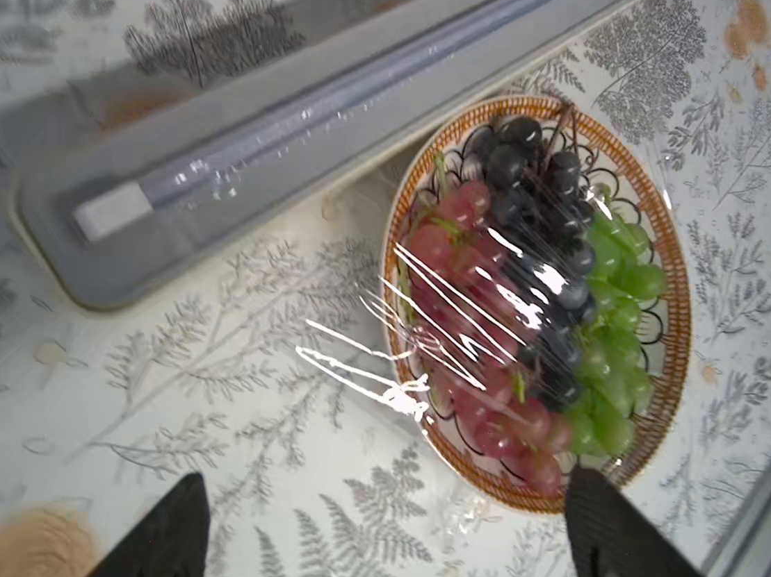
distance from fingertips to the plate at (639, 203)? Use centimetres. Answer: 25.9
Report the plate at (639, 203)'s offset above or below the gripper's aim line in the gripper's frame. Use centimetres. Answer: 3.2 down
